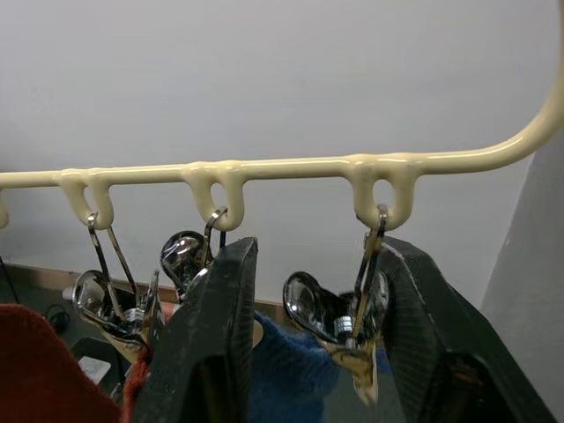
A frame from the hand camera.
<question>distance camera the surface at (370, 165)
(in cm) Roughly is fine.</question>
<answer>~9 centimeters.</answer>
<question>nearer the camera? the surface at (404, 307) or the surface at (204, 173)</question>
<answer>The surface at (404, 307).</answer>
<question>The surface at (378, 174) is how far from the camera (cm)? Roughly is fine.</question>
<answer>~9 centimeters.</answer>
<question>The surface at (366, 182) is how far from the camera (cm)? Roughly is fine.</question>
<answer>~9 centimeters.</answer>
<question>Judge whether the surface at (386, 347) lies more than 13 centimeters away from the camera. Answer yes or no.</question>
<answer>No.</answer>
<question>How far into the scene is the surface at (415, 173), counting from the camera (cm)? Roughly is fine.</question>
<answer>~9 centimeters.</answer>
